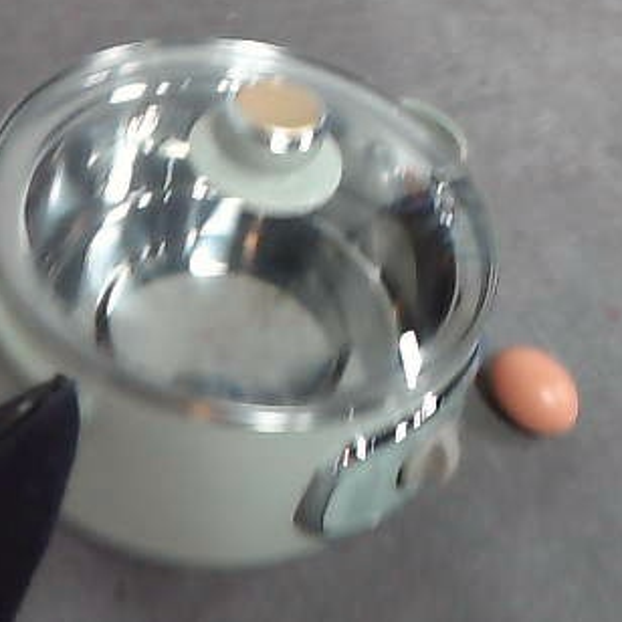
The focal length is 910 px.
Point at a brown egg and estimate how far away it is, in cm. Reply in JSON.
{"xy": [530, 386], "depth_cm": 53.5}
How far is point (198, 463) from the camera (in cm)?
35.8
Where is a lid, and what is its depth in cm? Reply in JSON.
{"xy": [243, 235], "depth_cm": 53.2}
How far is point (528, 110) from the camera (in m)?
0.798
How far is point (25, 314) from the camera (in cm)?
35.1
